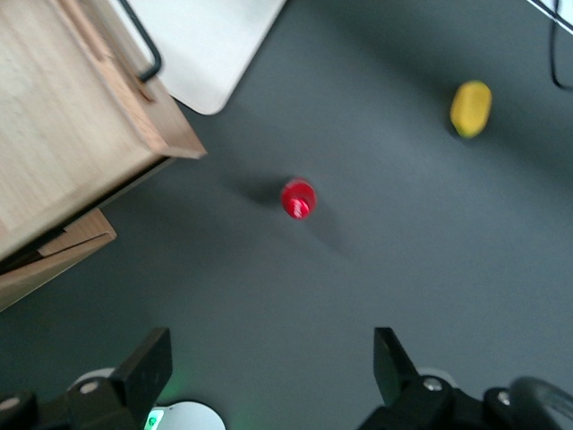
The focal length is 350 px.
Q1. Which one is closer to the lens, point (189, 225) or the handle at (156, 57), in this image?
A1. The handle at (156, 57).

Q2. Which one is closer to the lens, the fruit at (472, 108) or the bottle at (298, 199), in this image?
A2. The bottle.

Q3. Which one is closer to the lens, point (106, 221) or point (168, 144), in this image?
A3. Point (168, 144).

Q4. Which one is closer to the lens, point (29, 241) or point (191, 358), in this image?
A4. Point (29, 241).

Q5. How far off is point (414, 81) from whoever took this picture?
A5. Approximately 58.3 cm.

